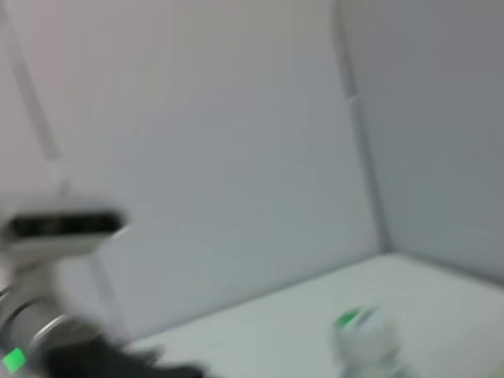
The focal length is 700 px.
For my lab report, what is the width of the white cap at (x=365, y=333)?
3.1 centimetres.
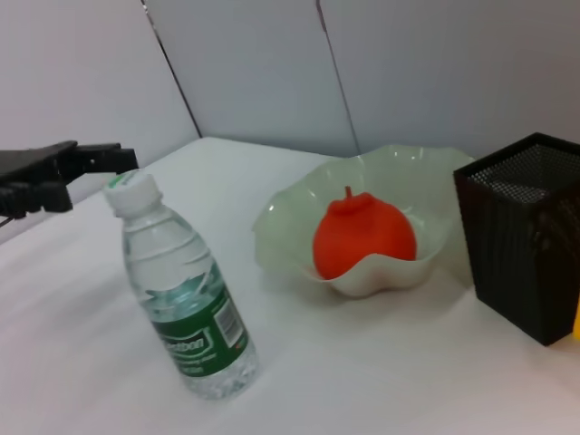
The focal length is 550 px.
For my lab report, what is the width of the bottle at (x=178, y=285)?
5.8 centimetres.
